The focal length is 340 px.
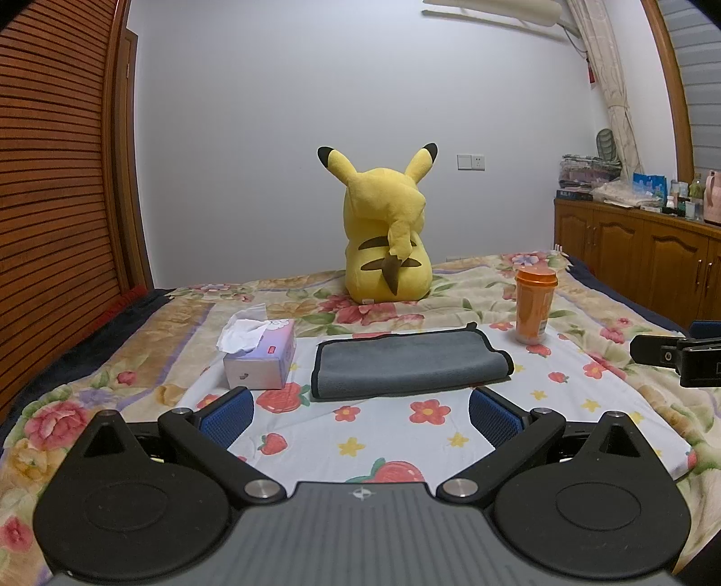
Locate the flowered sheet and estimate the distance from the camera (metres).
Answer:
[396, 433], 0.377 metres

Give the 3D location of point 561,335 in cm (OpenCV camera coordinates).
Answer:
(39.1, 4.4, 58.5)

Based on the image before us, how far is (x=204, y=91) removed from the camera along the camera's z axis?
140.4cm

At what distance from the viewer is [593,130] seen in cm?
159.4

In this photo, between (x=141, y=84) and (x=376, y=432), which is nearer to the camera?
(x=376, y=432)

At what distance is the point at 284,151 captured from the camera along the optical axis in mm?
1590

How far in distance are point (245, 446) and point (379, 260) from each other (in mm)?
565

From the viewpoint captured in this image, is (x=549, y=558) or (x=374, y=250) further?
(x=374, y=250)

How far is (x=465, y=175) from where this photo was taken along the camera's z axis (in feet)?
5.63

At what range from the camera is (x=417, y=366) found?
0.49 metres

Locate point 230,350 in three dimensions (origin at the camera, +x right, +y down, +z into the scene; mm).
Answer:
(-193, 55, 459)

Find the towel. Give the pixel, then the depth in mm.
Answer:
(407, 363), 507 mm

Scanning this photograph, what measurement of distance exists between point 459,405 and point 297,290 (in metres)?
0.70

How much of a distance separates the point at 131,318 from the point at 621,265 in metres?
1.96

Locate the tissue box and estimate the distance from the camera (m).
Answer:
(264, 361), 0.462 m

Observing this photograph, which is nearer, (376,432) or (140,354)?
(376,432)

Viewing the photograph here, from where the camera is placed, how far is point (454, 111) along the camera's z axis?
1.58 meters

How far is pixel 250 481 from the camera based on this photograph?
0.204 feet

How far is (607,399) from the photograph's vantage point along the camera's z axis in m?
0.37

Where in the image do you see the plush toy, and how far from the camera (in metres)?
[385,244], 0.820 metres

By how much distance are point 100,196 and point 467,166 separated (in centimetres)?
173.8
